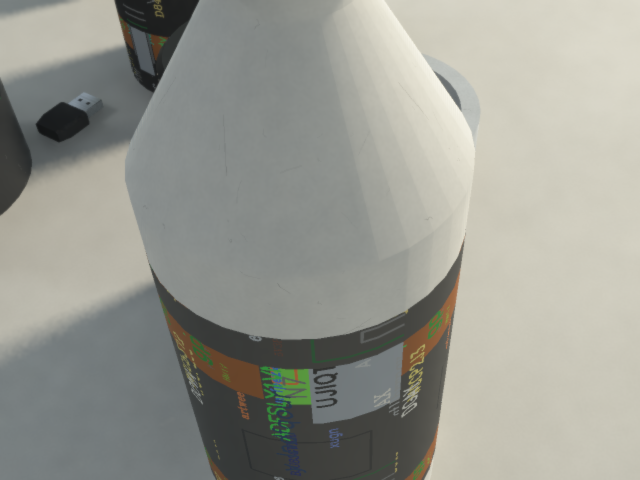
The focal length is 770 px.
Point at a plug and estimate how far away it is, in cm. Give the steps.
Position in the image: (68, 117)
Opposite edges: (44, 135), (96, 97)
Apparent size = √((96 - 44)² + (135 - 97)²) = 64 px
Real size ≈ 3.1 cm
Depth = focal length × real size / apparent size = 770 × 3.1 / 64 = 37.3 cm
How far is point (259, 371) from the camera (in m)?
0.150
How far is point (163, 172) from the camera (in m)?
0.134
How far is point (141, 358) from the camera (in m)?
0.268
